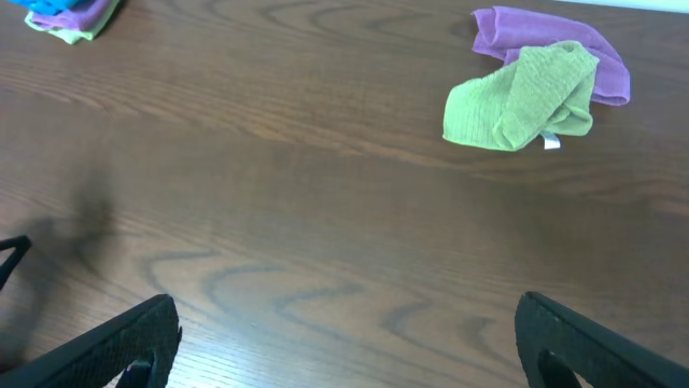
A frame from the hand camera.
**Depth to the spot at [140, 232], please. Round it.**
about 19 inches

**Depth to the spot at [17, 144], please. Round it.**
about 22 inches

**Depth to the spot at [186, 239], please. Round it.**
about 19 inches

